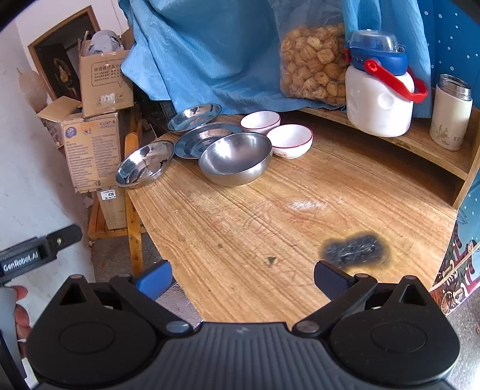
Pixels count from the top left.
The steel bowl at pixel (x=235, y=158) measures 0.123 metres across.
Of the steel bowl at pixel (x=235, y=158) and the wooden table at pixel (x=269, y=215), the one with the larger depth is the steel bowl.
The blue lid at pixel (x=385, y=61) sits 0.200 metres from the camera.
